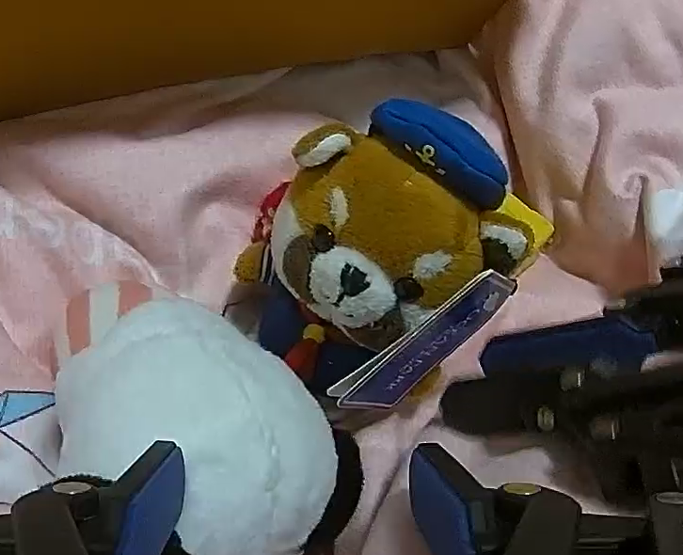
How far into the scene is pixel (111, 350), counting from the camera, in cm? 18.6 cm.
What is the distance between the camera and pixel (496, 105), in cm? 35.5 cm.
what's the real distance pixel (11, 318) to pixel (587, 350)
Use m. 0.185 m.
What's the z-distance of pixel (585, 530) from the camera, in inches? 3.6 in.
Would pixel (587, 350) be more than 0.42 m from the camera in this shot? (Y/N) N.
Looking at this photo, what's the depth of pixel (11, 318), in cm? 21.7 cm.
